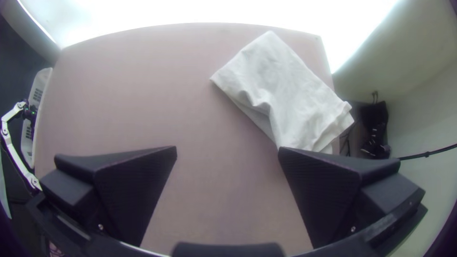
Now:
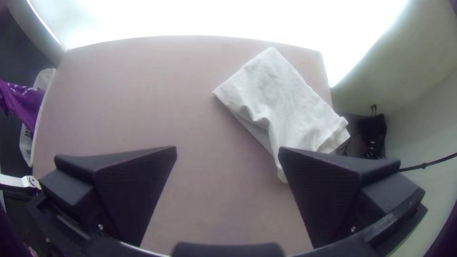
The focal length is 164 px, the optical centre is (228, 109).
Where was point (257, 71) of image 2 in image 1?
[256, 55]
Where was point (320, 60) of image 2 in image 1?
[320, 44]
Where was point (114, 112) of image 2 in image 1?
[111, 105]
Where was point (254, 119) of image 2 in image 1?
[254, 105]
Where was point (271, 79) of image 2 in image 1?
[270, 63]
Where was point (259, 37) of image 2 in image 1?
[257, 22]
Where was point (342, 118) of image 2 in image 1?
[346, 103]
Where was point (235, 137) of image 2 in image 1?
[235, 124]
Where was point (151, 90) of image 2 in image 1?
[147, 80]
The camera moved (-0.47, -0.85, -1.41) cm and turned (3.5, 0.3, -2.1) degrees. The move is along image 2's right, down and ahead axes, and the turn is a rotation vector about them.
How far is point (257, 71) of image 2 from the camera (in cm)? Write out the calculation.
Same point in image 1: (256, 55)
Lens distortion: small
Without the rotation = (256, 55) rotated by (-3.5, -0.3, 2.1) degrees = (256, 67)
Disparity in y = 67 - 71 = -4 px, too small to triangulate
Depth ≈ 37.3 cm
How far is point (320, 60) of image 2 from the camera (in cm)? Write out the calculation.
Same point in image 1: (320, 44)
Lens distortion: too large to triangulate
Depth ≈ 44.8 cm
